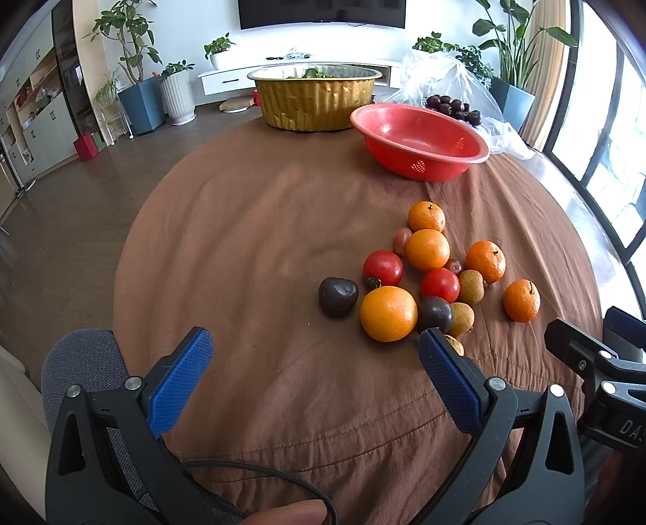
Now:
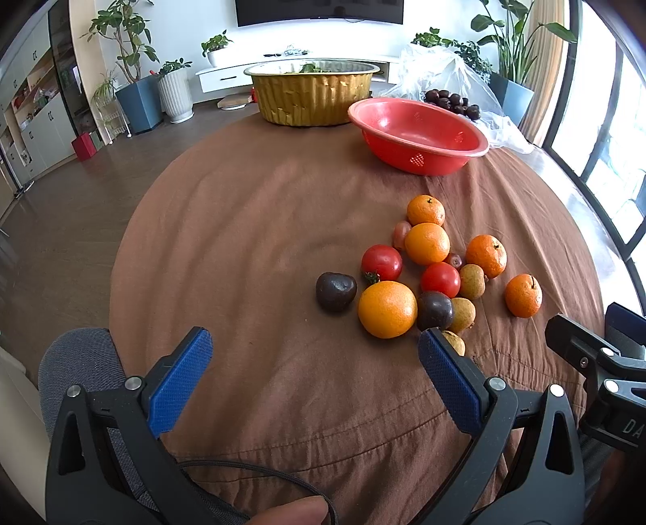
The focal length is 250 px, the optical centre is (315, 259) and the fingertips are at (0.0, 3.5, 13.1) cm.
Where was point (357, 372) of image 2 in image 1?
[358, 374]
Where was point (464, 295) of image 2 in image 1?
[463, 300]
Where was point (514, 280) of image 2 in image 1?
[513, 286]
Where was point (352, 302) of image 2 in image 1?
[354, 306]
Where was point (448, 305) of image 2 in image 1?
[448, 309]
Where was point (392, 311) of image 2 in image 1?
[393, 316]
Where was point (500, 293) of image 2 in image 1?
[499, 298]
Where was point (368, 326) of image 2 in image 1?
[369, 330]
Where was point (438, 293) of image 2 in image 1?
[438, 298]
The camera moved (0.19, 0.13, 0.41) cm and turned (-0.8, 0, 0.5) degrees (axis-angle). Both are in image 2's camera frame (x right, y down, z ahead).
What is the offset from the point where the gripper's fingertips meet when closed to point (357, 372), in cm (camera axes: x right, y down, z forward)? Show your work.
In image 1: (358, 374)
Lens distortion: small
With the camera's turn undone = (358, 374) rotated by (0.8, 0, -0.5) degrees = (359, 369)
Parallax in y = 369 - 372 = -3 px, too small to triangulate
Depth by eye ≈ 15.1 cm
Right of the camera ≈ 2.8 cm
Down from the camera ≈ 7.4 cm
Offset = (right, down, depth) - fingertips = (2.8, 7.4, 15.1) - (0.0, 3.5, 13.1) = (2.8, 3.9, 2.0) cm
Between the fingers? no
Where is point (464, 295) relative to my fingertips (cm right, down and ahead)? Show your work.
In image 1: (463, 300)
Lens distortion: too large to triangulate
Depth by eye ≈ 17.1 cm
Right of the camera ≈ 11.8 cm
Down from the camera ≈ 2.9 cm
Offset = (right, down, depth) - fingertips = (11.8, 2.9, 17.1) - (0.0, 3.5, 13.1) = (11.8, -0.6, 4.0) cm
Between the fingers? no
